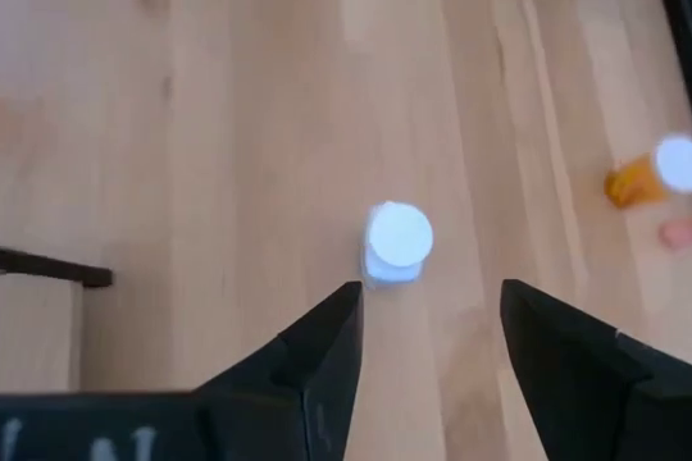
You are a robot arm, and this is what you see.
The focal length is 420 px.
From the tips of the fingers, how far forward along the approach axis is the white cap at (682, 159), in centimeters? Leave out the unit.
22
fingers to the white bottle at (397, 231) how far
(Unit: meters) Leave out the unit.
0.14
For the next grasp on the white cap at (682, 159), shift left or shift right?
right
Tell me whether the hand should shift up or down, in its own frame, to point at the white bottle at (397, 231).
down
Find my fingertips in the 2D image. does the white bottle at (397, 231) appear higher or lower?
higher
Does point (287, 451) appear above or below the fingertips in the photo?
below
